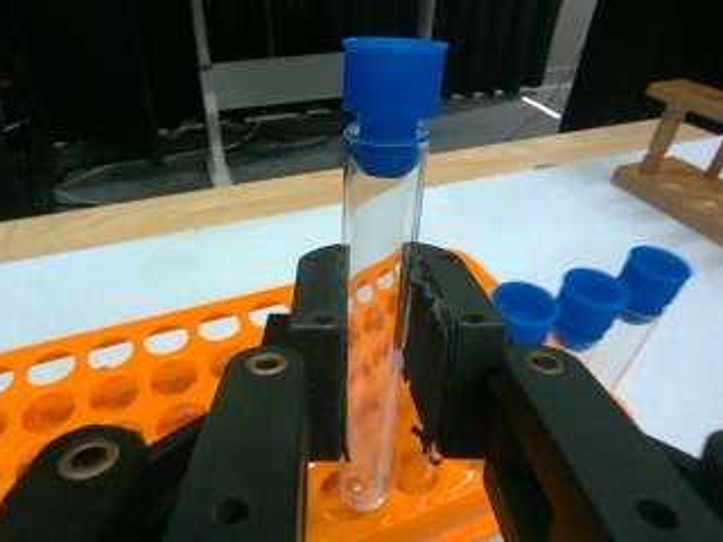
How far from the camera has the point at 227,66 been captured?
151.3cm

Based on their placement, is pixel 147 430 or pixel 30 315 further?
pixel 30 315

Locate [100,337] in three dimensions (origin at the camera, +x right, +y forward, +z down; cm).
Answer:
(-11.0, 19.9, 2.8)

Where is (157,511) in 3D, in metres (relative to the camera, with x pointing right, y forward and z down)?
(-0.026, 0.061, 0.031)

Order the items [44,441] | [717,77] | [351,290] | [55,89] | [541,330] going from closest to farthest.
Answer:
[351,290] → [541,330] → [44,441] → [717,77] → [55,89]

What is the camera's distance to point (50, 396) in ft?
0.577

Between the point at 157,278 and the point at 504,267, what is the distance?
9.02 inches

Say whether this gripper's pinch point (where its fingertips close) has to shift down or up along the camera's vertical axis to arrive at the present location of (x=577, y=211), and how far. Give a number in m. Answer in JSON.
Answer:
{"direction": "up", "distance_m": 0.054}

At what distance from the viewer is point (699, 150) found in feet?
1.668

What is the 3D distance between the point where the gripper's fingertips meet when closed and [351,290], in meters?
0.031

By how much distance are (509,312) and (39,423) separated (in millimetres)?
169

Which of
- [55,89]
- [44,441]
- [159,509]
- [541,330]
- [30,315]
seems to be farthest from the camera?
[55,89]

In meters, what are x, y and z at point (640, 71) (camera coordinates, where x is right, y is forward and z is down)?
(0.698, 1.270, -0.503)

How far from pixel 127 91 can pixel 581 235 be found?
1.453m

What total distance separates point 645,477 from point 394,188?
46 mm

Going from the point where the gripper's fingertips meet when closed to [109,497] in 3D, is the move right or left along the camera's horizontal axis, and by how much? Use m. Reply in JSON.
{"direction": "left", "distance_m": 0.030}

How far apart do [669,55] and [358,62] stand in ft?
4.680

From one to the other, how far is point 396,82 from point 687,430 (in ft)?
0.822

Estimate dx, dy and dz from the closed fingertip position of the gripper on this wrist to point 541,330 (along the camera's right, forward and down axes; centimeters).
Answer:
(4.0, 0.9, 0.8)

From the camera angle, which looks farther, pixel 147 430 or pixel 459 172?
pixel 459 172

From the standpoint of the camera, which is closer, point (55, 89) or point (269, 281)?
point (269, 281)

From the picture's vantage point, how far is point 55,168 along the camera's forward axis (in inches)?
67.79

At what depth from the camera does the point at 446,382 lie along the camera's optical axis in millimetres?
78

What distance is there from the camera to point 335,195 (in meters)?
0.442

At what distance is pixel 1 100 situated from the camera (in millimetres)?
1476

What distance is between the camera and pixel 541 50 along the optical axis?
2.491 metres

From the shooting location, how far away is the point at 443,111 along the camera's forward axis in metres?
2.343
